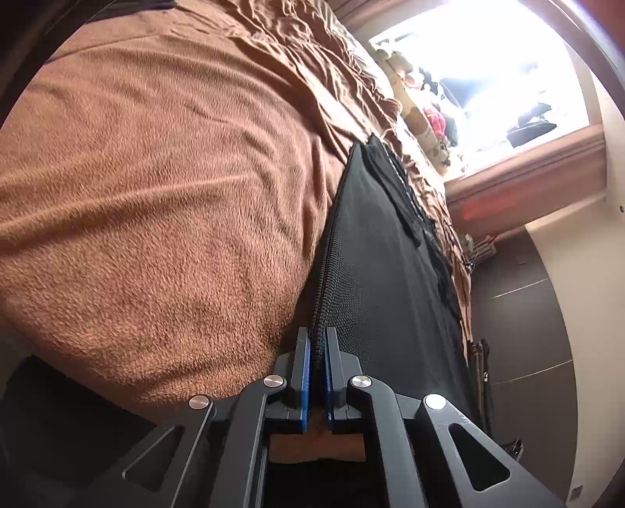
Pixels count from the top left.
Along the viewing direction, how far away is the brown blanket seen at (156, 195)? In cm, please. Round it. 10 cm
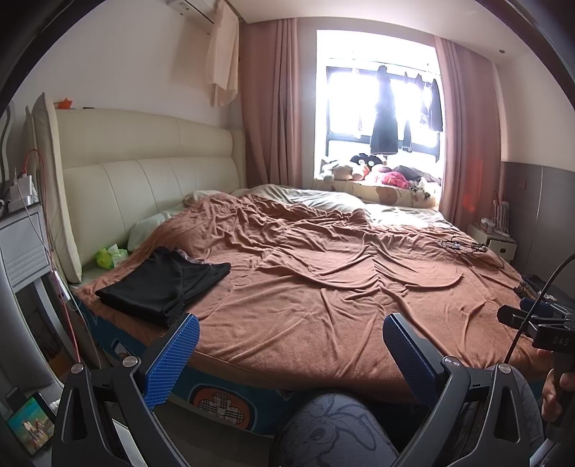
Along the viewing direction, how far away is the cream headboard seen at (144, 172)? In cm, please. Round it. 85 cm
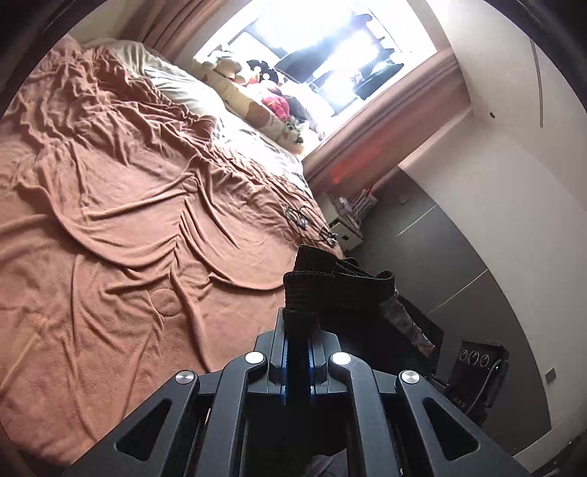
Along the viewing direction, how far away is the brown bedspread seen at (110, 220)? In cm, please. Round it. 31 cm
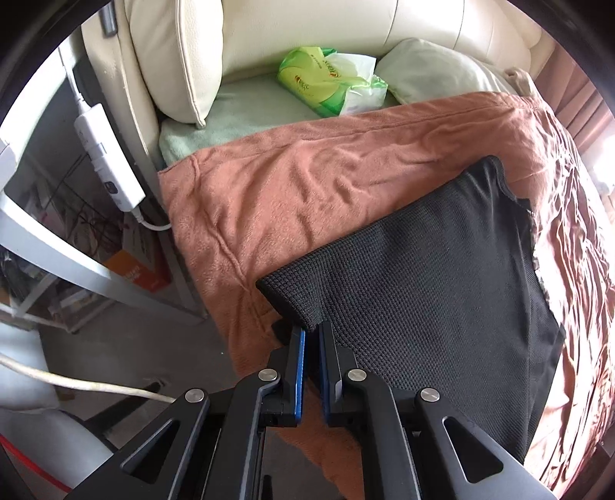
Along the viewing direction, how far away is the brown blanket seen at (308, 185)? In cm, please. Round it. 19 cm
